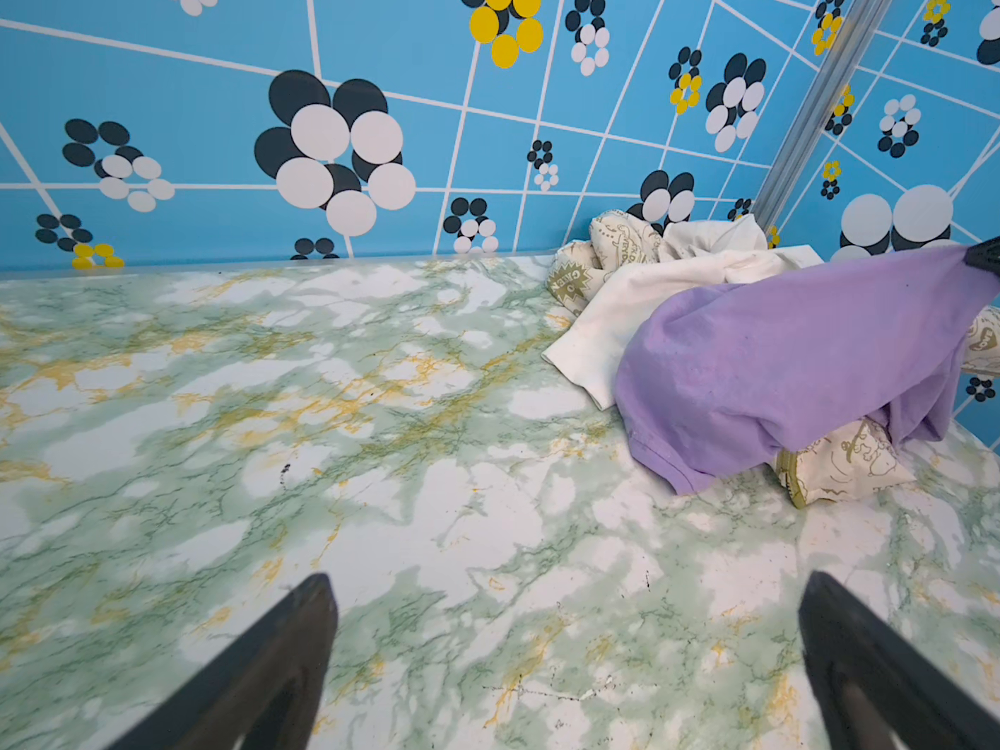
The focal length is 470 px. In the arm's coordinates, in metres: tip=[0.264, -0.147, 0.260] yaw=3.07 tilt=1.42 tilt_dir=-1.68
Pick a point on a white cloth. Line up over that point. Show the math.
White cloth: pixel (585, 353)
Going straight down, the gripper lands: below the image
Error right in the image ≈ 0.091 m
Error up in the image ≈ 0.375 m
Image right, in the arm's axes = (cos(yaw), sin(yaw)) = (cos(3.07), sin(3.07)) = (-0.997, 0.072)
Image up, in the arm's axes = (-sin(yaw), cos(yaw)) = (-0.072, -0.997)
Move = error right × image right + error up × image up = 0.091 × (-0.997, 0.072) + 0.375 × (-0.072, -0.997) = (-0.118, -0.367) m
Goal = tip + move = (0.264, -0.147) + (-0.118, -0.367) = (0.146, -0.514) m
Distance to move = √((-0.118)² + (-0.367)²) = 0.386 m
Lined up already (within 0.02 m)? 0.386 ≥ 0.02, so no
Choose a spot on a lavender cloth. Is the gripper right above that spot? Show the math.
Lavender cloth: pixel (759, 365)
Going straight down, the gripper lands: below the image
Error right in the image ≈ 0.218 m
Error up in the image ≈ 0.277 m
Image right, in the arm's axes = (cos(yaw), sin(yaw)) = (cos(3.07), sin(3.07)) = (-0.997, 0.072)
Image up, in the arm's axes = (-sin(yaw), cos(yaw)) = (-0.072, -0.997)
Move = error right × image right + error up × image up = 0.218 × (-0.997, 0.072) + 0.277 × (-0.072, -0.997) = (-0.237, -0.260) m
Goal = tip + move = (0.264, -0.147) + (-0.237, -0.260) = (0.027, -0.407) m
Distance to move = √((-0.237)² + (-0.260)²) = 0.352 m
Lined up (within 0.02 m)? 0.352 ≥ 0.02, so no
